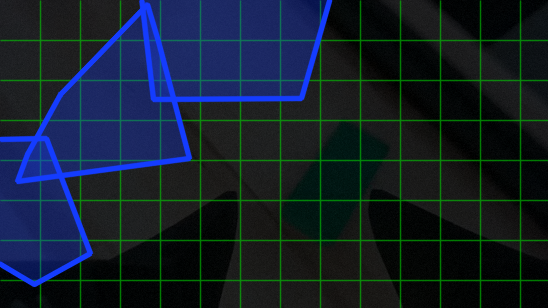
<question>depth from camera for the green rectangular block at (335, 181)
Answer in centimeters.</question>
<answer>13.5 cm</answer>
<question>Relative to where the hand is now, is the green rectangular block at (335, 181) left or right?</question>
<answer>right</answer>
